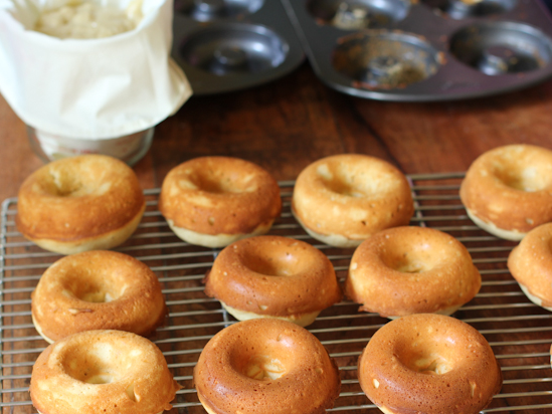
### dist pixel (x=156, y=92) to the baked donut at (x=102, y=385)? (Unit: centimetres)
24.7cm.

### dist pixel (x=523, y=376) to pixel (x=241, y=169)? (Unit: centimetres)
24.2cm.

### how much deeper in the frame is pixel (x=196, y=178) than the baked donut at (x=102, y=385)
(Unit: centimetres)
15.3cm.

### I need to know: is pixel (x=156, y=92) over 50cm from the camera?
Yep.

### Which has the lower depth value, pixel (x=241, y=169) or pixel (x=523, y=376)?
Pixel (x=523, y=376).

